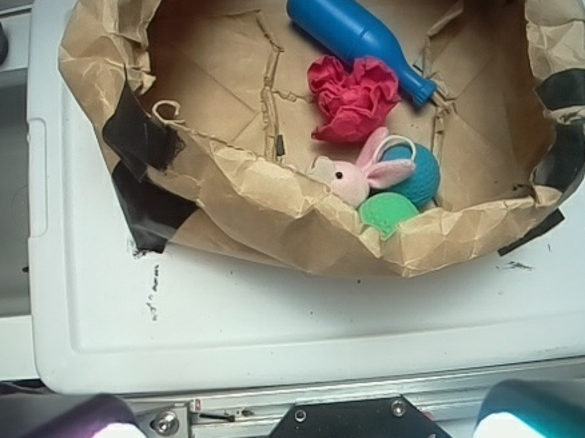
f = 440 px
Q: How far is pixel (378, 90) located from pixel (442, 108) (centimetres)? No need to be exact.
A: 6
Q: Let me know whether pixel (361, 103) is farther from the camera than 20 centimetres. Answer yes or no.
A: Yes.
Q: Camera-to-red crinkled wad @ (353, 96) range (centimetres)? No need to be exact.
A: 27
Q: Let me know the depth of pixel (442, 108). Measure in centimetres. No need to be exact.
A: 30
